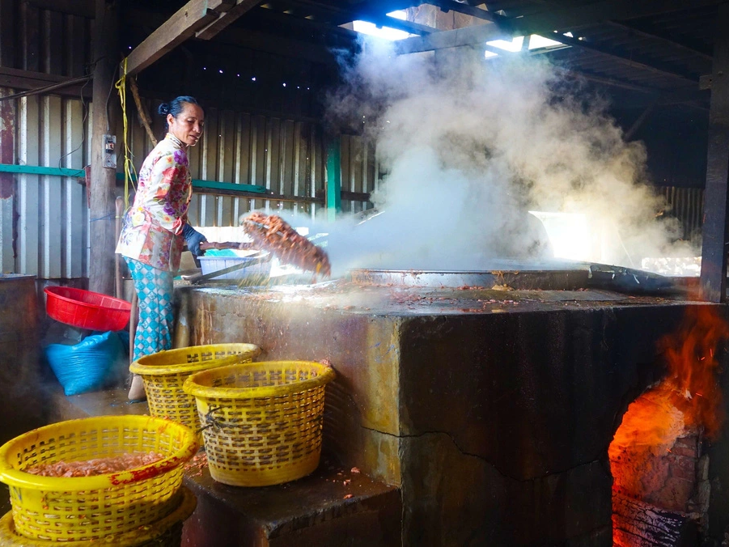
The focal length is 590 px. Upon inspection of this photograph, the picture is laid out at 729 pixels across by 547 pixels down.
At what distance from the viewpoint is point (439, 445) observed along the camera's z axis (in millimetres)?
3037

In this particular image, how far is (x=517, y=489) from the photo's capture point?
332 cm

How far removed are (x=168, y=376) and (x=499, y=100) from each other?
6282 mm

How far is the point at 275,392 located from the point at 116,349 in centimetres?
330

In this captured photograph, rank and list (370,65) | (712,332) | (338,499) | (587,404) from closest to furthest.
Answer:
(338,499) < (587,404) < (712,332) < (370,65)

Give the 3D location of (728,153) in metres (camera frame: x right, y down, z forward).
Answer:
(2.86, -0.95, 4.39)

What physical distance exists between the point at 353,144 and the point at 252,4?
14.4 ft

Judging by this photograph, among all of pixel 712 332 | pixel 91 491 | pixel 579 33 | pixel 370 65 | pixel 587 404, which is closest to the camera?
pixel 91 491

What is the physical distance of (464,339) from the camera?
3100 mm

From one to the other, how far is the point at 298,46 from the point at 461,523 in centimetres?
654

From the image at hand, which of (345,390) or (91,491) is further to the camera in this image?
(345,390)

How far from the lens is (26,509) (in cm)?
226

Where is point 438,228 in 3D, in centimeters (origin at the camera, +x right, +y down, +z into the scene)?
(85, -51, 666)

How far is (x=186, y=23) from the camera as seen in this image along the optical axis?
503 centimetres

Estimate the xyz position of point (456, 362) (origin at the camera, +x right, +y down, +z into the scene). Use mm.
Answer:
(492, 471, 3085)

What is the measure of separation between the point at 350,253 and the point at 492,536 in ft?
11.0

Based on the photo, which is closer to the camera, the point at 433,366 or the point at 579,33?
the point at 433,366

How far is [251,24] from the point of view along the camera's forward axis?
24.7 ft

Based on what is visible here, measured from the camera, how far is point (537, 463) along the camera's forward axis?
3391 mm

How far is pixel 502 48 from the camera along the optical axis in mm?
7689

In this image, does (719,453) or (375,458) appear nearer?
(375,458)

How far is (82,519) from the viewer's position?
2.22 meters

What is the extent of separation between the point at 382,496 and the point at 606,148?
9.17 meters
